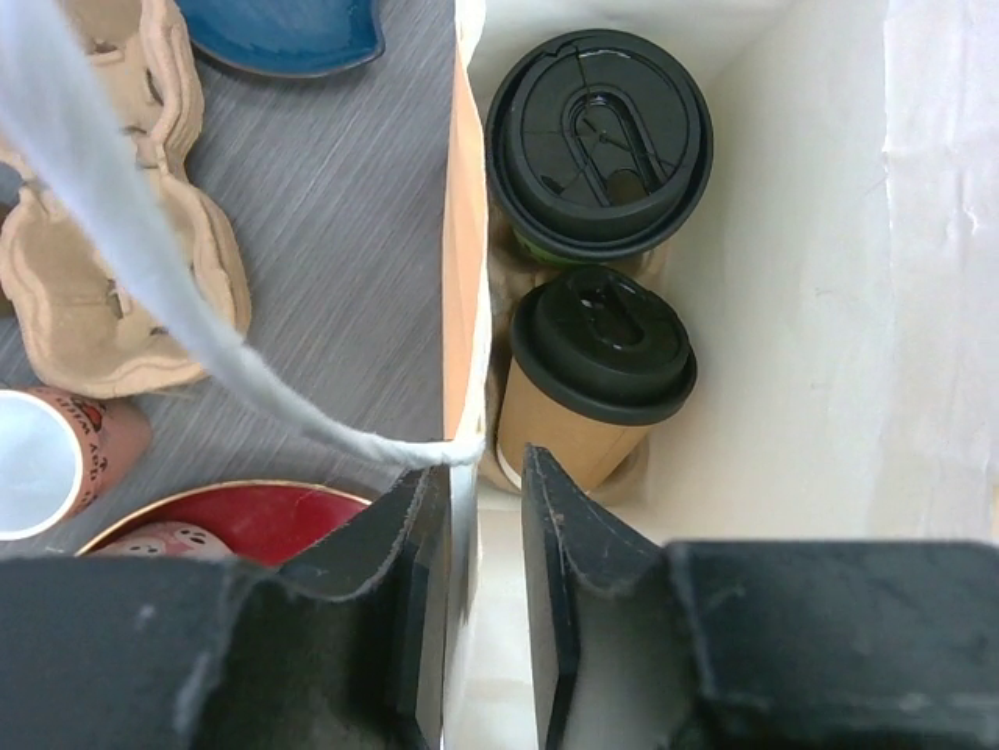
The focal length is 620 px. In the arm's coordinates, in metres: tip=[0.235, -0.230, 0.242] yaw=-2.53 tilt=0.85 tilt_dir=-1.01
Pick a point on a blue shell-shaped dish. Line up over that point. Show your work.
Blue shell-shaped dish: at (269, 38)
Where the gripper would land: (470, 398)
Error right in the picture ≈ -0.109 m
Error up in the picture ≈ 0.198 m
Picture right, in the arm's axes = (cos(yaw), sin(yaw)) = (cos(-2.53), sin(-2.53)) = (-0.819, -0.574)
Picture up, in the arm's axes = (-sin(yaw), cos(yaw)) = (0.574, -0.819)
Move = error right × picture right + error up × picture up = -0.109 × (-0.819, -0.574) + 0.198 × (0.574, -0.819) = (0.203, -0.100) m
Target = tip + move = (0.235, -0.230) + (0.203, -0.100) = (0.438, -0.330) m
Distance to move = √(0.203² + (-0.100)²) = 0.226 m
Lined up before moving (within 0.02 m)? 0.226 ≥ 0.02, so no
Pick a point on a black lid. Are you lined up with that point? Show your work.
Black lid: at (598, 342)
Where the gripper would land: (470, 398)
Error right in the picture ≈ 0.053 m
Error up in the picture ≈ 0.030 m
Picture right, in the arm's axes = (cos(yaw), sin(yaw)) = (cos(-2.53), sin(-2.53)) = (-0.819, -0.574)
Picture up, in the arm's axes = (-sin(yaw), cos(yaw)) = (0.574, -0.819)
Move = error right × picture right + error up × picture up = 0.053 × (-0.819, -0.574) + 0.030 × (0.574, -0.819) = (-0.026, -0.055) m
Target = tip + move = (0.235, -0.230) + (-0.026, -0.055) = (0.209, -0.285) m
Distance to move = √((-0.026)² + (-0.055)²) = 0.061 m
Lined up (within 0.02 m)? 0.061 ≥ 0.02, so no
